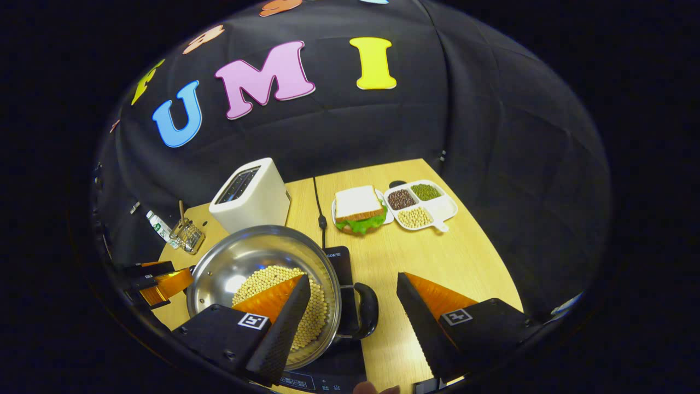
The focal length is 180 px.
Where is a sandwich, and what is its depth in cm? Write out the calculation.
Location: (361, 209)
Endpoints: (335, 215), (386, 206)
Size in the image = sqrt((386 - 335)^2 + (215 - 206)^2) = 52 px
Real size: about 10.7 cm
Distance from the camera = focal length * real size / size in the image = 180 * 10.7 / 52 = 37.0 cm
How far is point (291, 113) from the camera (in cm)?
55.5
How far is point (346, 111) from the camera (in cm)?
58.5
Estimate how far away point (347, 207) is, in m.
0.380
